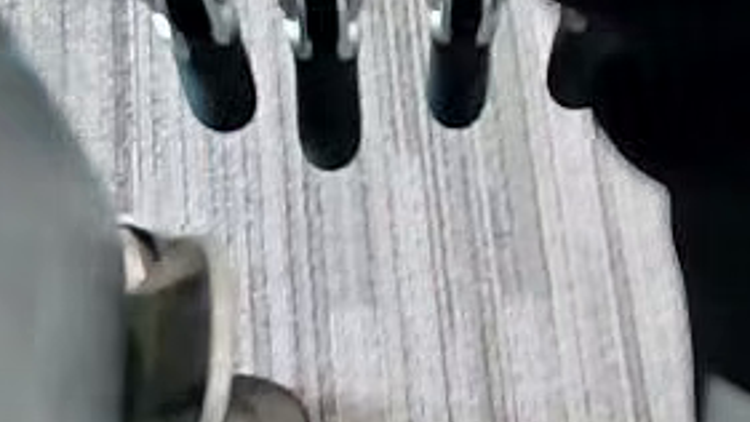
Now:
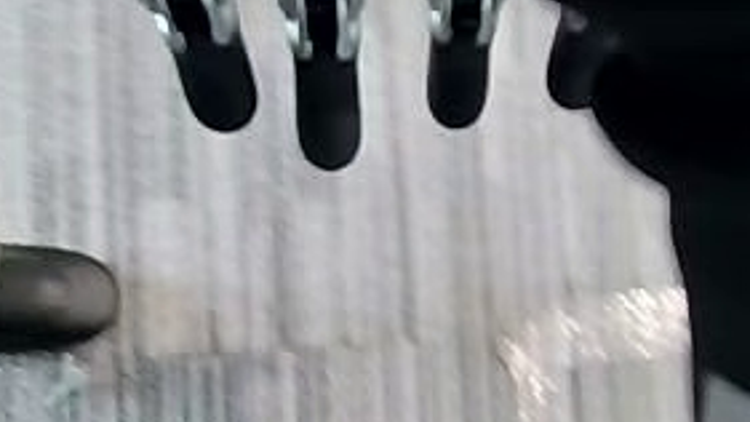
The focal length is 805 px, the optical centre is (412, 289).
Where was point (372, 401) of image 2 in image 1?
out of view
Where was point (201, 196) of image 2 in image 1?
[394, 300]
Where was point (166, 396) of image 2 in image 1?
out of view
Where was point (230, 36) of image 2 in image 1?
on the gripper
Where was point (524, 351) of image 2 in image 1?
out of view
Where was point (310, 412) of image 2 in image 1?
out of view
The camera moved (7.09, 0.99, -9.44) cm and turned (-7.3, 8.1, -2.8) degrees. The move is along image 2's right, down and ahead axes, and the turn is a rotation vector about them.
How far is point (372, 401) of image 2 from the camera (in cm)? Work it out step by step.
Same point in image 1: out of view, so can't triangulate
Depth ≈ 58.7 cm
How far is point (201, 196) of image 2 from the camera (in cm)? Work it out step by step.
Same point in image 1: (394, 300)
Lens distortion: small
Corrected for the turn = (394, 300) rotated by (7.3, -8.1, 2.8) degrees = (280, 193)
Shift in x = 280 - 201 = 79 px
Pixels from centre = 280 - 412 = -132 px
Depth = (focal length · move right - pixels from centre · move ahead) / shift = (805 · 7.09 - (-132) · (-9.44)) / 79 = (5707.45 - 1246.08) / 79 = 4461.37 / 79 = 56.5 cm
